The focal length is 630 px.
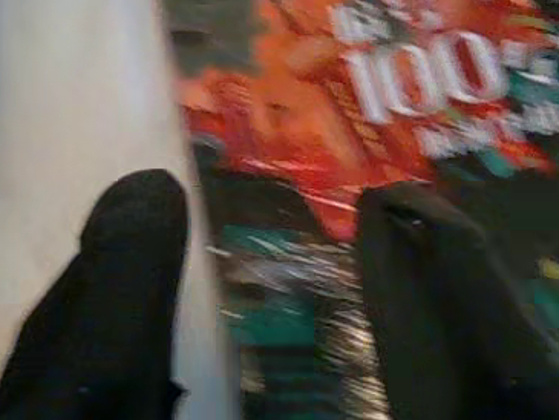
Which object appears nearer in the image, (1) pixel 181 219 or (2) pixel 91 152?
(1) pixel 181 219

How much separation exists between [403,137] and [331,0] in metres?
0.05

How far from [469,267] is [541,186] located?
12.2 centimetres

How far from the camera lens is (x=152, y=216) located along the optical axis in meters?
0.08

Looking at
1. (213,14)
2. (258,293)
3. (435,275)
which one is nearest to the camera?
(435,275)

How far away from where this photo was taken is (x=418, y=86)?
0.20 metres

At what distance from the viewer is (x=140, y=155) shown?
18.9 cm

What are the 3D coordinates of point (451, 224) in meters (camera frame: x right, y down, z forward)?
(0.022, 0.002, 0.083)

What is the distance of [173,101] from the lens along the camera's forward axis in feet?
0.64

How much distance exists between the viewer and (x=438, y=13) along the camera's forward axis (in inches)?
8.04

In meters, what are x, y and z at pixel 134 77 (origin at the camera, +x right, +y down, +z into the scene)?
(-0.048, -0.043, 0.199)

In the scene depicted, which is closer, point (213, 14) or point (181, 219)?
point (181, 219)

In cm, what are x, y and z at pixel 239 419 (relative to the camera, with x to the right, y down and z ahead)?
(-1.1, 5.3, 16.5)

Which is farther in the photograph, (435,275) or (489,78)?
(489,78)

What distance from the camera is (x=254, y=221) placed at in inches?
7.14

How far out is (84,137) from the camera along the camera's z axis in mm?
191

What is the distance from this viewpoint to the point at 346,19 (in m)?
0.20

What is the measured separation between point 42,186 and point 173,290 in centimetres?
12.7

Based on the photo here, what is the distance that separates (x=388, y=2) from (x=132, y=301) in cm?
16.6

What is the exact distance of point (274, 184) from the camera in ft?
0.61

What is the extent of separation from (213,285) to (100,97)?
0.07m

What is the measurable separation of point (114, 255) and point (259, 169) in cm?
11.4

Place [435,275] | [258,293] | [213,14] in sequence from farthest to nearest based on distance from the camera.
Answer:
[213,14] → [258,293] → [435,275]
